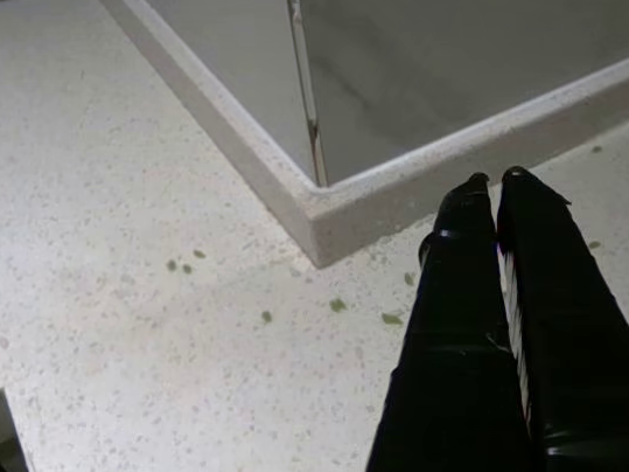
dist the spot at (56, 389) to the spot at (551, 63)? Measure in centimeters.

34.8 cm

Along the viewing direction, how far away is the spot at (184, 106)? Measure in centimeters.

59.7 cm

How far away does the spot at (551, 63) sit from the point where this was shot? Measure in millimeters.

472 mm

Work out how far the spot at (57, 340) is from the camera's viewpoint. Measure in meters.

0.442 m

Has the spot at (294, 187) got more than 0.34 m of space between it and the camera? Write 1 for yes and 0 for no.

1

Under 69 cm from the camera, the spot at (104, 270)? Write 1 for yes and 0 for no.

1

